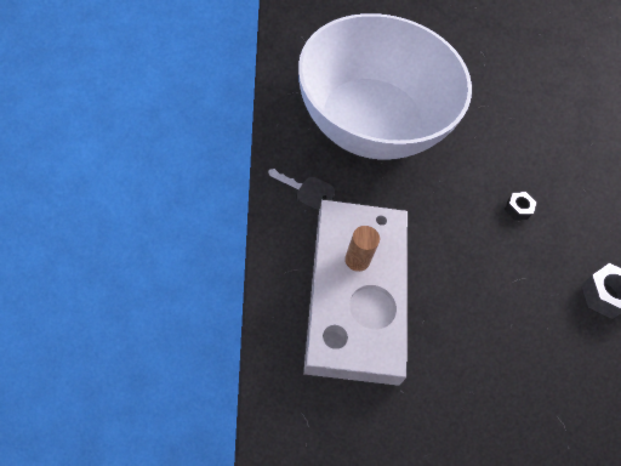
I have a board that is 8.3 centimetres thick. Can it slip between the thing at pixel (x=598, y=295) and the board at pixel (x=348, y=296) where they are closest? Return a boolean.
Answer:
True
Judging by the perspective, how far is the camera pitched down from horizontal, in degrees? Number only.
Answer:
60
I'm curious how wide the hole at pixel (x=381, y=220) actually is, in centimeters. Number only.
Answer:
0.8
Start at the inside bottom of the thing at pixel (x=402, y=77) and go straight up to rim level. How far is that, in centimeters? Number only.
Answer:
4.8
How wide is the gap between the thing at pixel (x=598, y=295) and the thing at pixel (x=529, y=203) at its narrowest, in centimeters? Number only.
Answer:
6.3
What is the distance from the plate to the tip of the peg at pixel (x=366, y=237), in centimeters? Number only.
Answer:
3.2
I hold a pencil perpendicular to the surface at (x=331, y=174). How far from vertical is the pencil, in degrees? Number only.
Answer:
0
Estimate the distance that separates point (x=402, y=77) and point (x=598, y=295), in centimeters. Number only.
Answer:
23.6
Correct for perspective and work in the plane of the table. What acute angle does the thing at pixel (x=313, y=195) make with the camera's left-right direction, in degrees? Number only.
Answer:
27
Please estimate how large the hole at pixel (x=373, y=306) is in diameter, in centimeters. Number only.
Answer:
3.2
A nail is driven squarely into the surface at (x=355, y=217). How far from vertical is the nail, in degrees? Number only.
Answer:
0
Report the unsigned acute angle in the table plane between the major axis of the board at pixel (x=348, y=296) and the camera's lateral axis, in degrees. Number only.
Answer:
85
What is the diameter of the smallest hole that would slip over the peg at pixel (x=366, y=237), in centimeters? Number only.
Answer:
1.8
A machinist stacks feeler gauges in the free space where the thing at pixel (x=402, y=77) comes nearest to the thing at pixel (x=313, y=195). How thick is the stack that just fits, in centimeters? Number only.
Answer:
2.9
